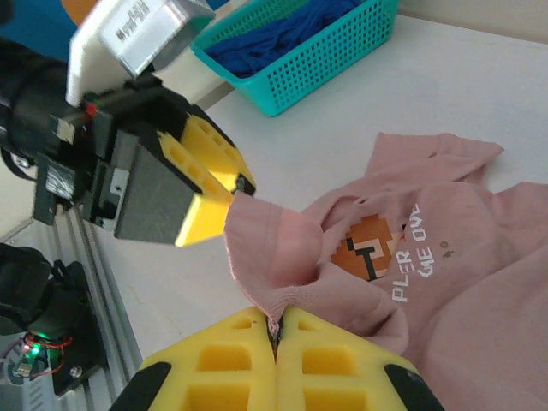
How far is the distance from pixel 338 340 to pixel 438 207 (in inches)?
12.58

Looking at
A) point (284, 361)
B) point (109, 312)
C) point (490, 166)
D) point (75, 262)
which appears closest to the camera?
point (284, 361)

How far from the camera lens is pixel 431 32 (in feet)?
1.926

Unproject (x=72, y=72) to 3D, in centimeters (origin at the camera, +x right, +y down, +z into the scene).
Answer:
(-9.8, -6.6, 16.4)

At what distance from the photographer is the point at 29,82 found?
0.561ft

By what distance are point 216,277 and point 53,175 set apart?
0.303 metres

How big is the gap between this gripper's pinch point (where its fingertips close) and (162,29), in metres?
0.132

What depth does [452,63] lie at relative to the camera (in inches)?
20.59

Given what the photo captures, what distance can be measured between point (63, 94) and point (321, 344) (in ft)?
0.584

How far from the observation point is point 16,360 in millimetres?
455

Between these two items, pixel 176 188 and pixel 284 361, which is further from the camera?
pixel 176 188

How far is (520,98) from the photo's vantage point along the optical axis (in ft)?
1.443

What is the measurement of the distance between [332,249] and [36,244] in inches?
22.08

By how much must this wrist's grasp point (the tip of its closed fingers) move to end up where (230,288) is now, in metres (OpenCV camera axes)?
(-0.053, 0.071, 0.327)

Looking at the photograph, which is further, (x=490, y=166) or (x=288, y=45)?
(x=288, y=45)

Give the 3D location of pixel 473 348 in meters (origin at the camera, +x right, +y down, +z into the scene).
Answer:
(0.161, 0.115, 0.267)

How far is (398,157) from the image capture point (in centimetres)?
44.9

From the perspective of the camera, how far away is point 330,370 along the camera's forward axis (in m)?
0.072

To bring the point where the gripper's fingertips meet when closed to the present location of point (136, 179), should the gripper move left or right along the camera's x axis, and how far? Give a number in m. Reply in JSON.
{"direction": "left", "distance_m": 0.067}

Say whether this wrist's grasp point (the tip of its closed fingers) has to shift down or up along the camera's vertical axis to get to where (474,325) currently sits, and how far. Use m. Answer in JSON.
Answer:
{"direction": "down", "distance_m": 0.065}

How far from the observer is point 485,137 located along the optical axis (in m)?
0.424

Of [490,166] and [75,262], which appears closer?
[490,166]

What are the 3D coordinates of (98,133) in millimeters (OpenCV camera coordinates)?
(-83, -35, 160)

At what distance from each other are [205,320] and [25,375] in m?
0.260

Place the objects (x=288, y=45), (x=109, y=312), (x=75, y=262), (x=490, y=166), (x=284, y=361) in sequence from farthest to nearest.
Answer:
(x=288, y=45), (x=75, y=262), (x=109, y=312), (x=490, y=166), (x=284, y=361)

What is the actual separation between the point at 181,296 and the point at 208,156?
0.933ft

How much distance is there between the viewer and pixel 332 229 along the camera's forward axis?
0.377 metres
